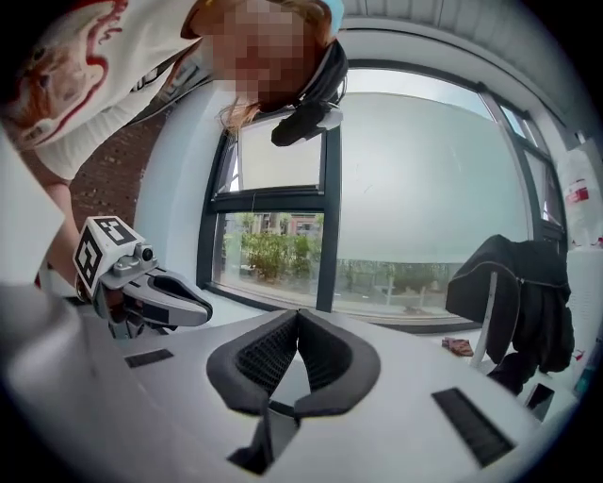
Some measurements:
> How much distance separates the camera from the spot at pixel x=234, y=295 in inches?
35.4in
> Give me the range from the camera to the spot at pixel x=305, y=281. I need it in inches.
32.9in
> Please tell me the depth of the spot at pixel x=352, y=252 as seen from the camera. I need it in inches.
28.8in
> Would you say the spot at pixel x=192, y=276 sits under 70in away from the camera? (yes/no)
yes
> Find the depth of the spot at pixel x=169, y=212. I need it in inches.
29.5in
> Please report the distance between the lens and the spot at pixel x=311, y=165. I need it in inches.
32.3in
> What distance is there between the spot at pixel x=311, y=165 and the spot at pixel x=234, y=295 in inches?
39.2in
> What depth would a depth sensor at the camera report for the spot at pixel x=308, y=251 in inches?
32.7in
